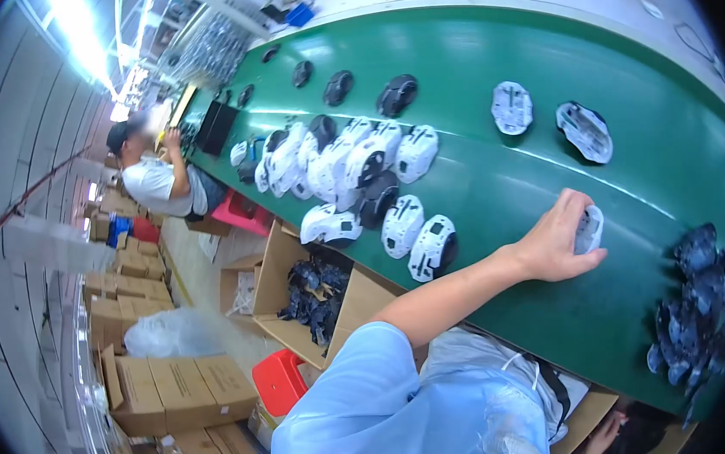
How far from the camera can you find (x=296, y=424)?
0.578 feet

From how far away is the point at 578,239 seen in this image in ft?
0.946

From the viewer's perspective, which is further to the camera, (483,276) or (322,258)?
(322,258)

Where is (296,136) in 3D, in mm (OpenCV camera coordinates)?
(-169, -234, 643)

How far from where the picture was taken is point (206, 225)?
191.0 centimetres

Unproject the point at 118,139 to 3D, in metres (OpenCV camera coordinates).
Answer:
(-1.244, -0.446, 0.856)

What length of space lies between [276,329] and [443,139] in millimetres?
767

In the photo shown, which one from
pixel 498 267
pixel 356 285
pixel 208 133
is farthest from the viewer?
pixel 208 133

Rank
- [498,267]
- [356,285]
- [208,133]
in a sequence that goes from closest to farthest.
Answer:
[498,267]
[356,285]
[208,133]

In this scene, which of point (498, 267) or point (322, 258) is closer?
point (498, 267)

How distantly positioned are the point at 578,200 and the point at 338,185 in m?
0.439

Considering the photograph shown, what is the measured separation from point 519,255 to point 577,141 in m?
0.241

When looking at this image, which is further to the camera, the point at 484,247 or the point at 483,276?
the point at 484,247

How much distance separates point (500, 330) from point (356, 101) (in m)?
1.390

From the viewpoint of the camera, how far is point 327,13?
762mm

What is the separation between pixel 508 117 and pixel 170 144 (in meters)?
1.489

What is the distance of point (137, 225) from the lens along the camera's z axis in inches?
119.33

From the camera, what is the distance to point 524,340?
0.353 metres

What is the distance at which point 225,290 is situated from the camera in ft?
5.662

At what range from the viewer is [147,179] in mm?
955

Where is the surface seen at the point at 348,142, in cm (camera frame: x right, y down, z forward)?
(-2.9, -17.8, 53.8)

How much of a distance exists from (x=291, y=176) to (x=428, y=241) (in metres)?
0.366

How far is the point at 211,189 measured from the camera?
1.295 metres
